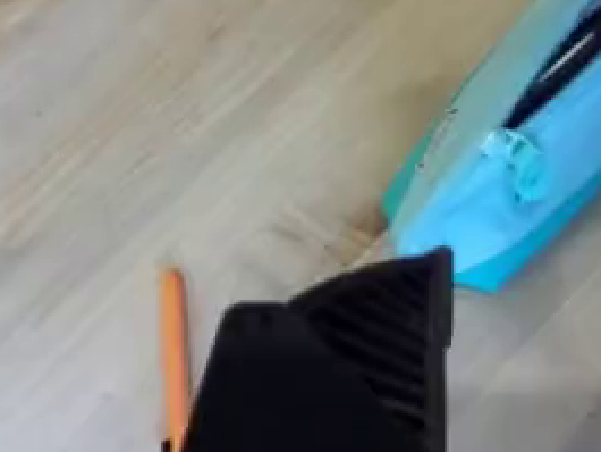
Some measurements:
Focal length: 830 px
(1) In the actual world, the surface at (468, 46) is how far from the pen at (171, 360)? In mm, please.
Solution: 225 millimeters.
(2) What depth would a depth sensor at the camera report for the surface at (130, 85)? In mm, please.
Solution: 467 millimeters.
(3) Is it more than 900 millimeters from the camera to the pen at (171, 360)?
Solution: No.
(4) Work out how far the surface at (302, 223) is from the surface at (37, 216). In mm, please.
Solution: 135 millimeters.
(5) Find the distance between the surface at (71, 419) and the surface at (130, 85). In mm, please.
Solution: 174 millimeters.
(6) Report the depth value at the surface at (85, 76). In mm, please.
Solution: 472 millimeters.
(7) What's the depth to the surface at (468, 46)? In mm, please.
Solution: 446 millimeters.
